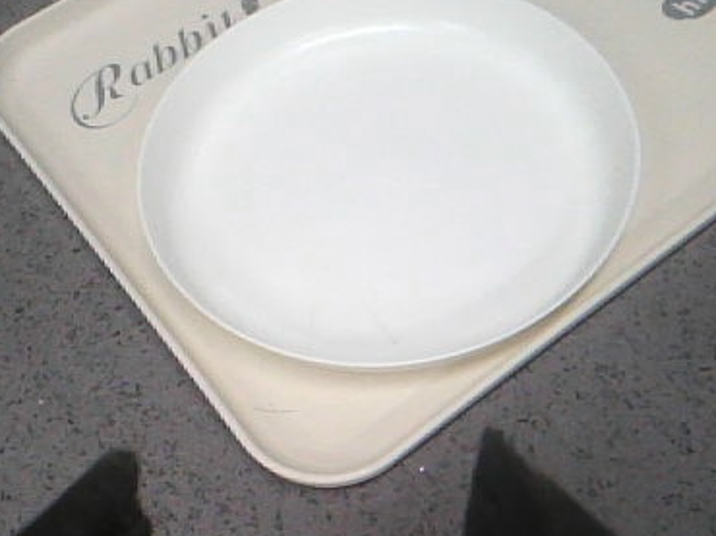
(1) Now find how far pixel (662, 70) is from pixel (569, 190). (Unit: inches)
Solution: Straight line: 2.9 in.
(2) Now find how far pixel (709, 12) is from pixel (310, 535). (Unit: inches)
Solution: Straight line: 10.4 in.
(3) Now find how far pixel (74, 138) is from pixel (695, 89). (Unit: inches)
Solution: Straight line: 9.8 in.
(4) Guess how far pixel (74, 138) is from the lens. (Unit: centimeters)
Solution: I'd say 39.5 cm.
